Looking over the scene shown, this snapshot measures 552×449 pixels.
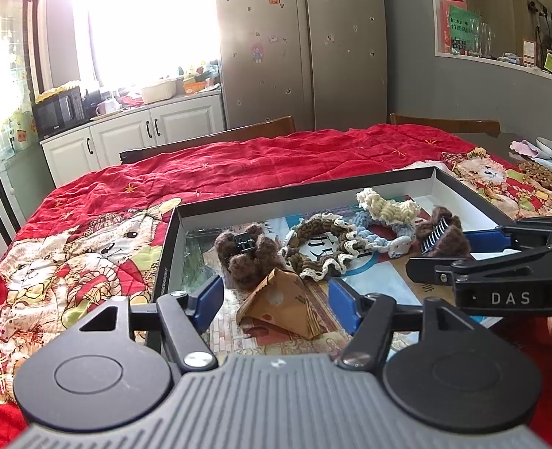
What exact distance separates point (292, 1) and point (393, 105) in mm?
831

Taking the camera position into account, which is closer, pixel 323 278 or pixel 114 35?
pixel 323 278

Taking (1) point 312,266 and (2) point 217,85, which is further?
(2) point 217,85

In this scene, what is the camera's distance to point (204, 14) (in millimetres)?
1511

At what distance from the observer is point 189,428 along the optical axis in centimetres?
3.8

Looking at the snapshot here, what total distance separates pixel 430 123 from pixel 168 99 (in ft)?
4.952

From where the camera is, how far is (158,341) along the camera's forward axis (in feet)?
0.476

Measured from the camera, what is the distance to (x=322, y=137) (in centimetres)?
52.7

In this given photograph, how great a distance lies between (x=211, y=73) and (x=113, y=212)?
5.085ft

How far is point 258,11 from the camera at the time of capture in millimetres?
981

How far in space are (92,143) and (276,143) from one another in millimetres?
1558

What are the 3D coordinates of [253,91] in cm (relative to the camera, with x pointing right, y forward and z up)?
(-11.1, 120.1, 64.2)

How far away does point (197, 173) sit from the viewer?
41.4 centimetres

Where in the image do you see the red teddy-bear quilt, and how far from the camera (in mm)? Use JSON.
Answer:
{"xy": [246, 162], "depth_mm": 421}

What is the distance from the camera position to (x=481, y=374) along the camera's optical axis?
0.044 meters

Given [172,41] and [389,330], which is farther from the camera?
[172,41]

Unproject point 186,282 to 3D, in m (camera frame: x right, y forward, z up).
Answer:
(-0.075, 0.217, -0.049)

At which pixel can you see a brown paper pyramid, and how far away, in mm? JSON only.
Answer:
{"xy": [282, 305], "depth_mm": 161}

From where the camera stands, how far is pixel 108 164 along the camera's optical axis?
1.528 meters

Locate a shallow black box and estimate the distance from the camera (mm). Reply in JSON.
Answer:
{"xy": [300, 199], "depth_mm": 283}

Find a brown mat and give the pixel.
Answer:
(545, 173)
